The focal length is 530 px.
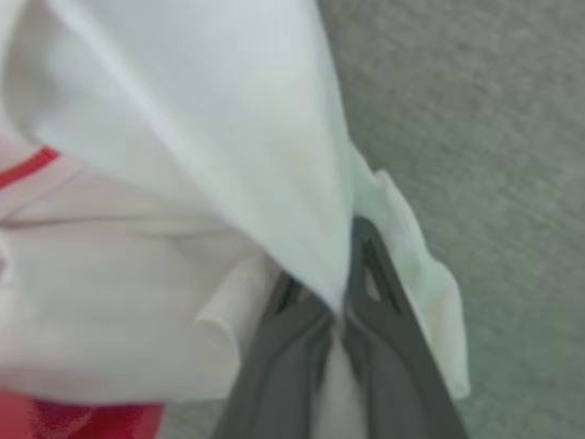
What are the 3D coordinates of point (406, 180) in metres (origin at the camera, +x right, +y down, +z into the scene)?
(0.021, -0.007, 0.096)

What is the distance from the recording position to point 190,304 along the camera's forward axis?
9.2 centimetres

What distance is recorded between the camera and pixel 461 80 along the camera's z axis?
92 millimetres

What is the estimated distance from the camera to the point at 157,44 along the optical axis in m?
0.081

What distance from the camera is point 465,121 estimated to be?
9.4cm

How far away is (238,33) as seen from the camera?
82 mm

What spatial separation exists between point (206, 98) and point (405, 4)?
0.039 meters

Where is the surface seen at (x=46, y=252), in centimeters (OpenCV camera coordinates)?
(-3.9, 0.5, 8.7)

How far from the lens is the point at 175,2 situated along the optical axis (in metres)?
0.081

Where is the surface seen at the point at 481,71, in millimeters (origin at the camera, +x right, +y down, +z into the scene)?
(34, -27, 92)

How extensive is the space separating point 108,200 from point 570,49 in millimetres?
86

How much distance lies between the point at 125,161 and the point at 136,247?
1.5 cm

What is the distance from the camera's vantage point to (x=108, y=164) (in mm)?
84

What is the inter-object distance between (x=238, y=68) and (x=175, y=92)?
0.41 inches

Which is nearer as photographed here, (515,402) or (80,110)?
(80,110)

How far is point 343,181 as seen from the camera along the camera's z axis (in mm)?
85

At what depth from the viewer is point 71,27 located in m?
0.077
